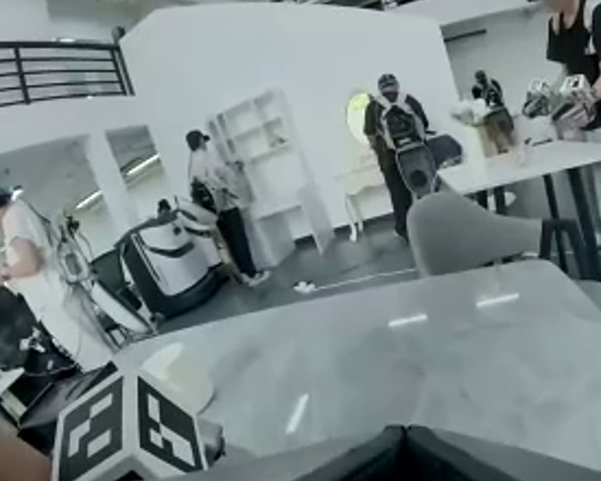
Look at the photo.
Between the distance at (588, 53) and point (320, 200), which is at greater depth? point (320, 200)
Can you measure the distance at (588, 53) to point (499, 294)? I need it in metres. 1.4
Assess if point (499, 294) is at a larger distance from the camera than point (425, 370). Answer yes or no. Yes.
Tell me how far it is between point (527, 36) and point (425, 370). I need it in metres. 6.1
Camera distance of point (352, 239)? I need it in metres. 3.7
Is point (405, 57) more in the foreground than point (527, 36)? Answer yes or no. Yes.
